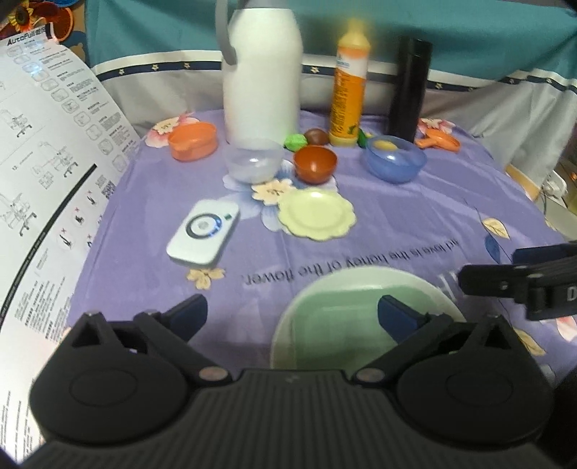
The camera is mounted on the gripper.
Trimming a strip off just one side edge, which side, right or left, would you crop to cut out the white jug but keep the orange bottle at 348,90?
left
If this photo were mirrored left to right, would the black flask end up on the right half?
no
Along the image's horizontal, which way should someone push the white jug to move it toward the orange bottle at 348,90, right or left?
right
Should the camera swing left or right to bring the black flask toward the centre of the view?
right
